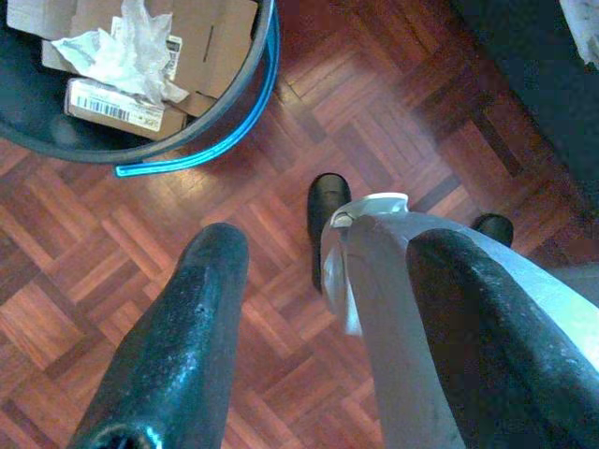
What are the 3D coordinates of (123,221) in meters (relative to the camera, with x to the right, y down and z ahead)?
(-0.288, -0.007, 0.609)

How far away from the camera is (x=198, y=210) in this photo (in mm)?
611

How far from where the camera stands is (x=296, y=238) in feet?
2.041

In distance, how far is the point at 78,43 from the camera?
408 millimetres

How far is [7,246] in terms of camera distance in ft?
1.991

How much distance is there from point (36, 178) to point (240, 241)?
0.649 metres

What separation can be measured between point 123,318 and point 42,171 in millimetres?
270

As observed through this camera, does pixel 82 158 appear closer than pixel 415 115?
Yes

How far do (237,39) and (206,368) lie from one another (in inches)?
16.65

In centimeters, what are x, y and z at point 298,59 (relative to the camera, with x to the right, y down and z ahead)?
(-0.4, -26.0, 58.4)

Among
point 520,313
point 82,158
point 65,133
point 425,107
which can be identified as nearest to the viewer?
point 520,313

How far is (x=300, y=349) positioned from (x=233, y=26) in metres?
0.499

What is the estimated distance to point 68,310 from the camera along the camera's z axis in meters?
0.624

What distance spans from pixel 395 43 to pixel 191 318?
2.060 feet

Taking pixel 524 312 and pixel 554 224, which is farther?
pixel 554 224

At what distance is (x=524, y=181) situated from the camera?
0.622 metres

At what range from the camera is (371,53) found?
1.926 feet

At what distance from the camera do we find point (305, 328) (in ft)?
2.110

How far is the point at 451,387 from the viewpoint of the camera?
80 millimetres

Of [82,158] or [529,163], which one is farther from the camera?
[529,163]

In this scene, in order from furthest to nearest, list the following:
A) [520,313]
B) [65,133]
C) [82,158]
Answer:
1. [65,133]
2. [82,158]
3. [520,313]

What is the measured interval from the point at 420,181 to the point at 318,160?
0.172m

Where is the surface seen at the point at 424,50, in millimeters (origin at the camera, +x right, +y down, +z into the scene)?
(196, -278, 588)
